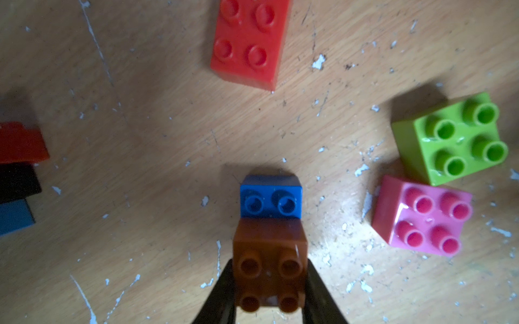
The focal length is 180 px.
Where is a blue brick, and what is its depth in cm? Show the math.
Location: (271, 195)
Edges: (240, 196), (301, 197)
Apparent size = sqrt((301 - 240)^2 + (197 - 196)^2) = 61 px
Real size ≈ 3.0 cm
Depth = focal length * real size / apparent size = 180 * 3.0 / 61 = 8.9 cm
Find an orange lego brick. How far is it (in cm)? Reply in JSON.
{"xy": [269, 242], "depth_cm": 7.5}
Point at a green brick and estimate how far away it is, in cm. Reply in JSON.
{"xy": [449, 144], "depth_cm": 8.2}
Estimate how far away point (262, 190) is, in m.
0.090
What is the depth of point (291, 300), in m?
0.078
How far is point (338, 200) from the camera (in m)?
0.109
